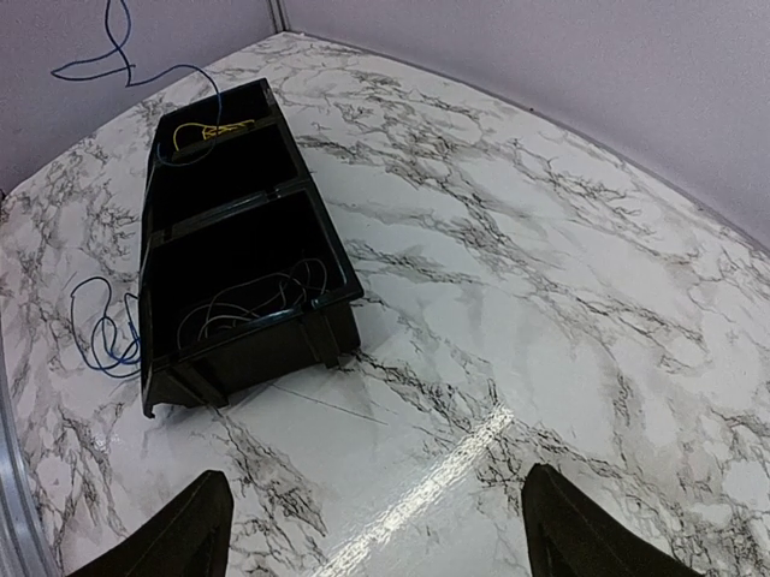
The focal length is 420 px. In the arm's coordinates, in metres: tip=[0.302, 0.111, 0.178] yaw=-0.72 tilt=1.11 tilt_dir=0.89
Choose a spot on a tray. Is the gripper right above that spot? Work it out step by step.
Tray: at (229, 204)
Going straight down, the gripper lands at: (398, 533)
Offset right in the image ≈ -0.121 m
Offset up in the image ≈ 0.223 m
Image right, in the arm's axes = (cos(yaw), sin(yaw)) = (cos(-0.72), sin(-0.72)) = (0.752, -0.659)
Image up, in the arm's axes = (-sin(yaw), cos(yaw)) = (0.659, 0.752)
Move = offset right × image right + offset up × image up = -0.121 × (0.752, -0.659) + 0.223 × (0.659, 0.752) = (0.056, 0.247) m
Goal = tip + move = (0.302, 0.111) + (0.056, 0.247) = (0.358, 0.358) m
Distance to move = √(0.056² + 0.247²) = 0.253 m
Lined up (within 0.02 m)? 0.253 ≥ 0.02, so no
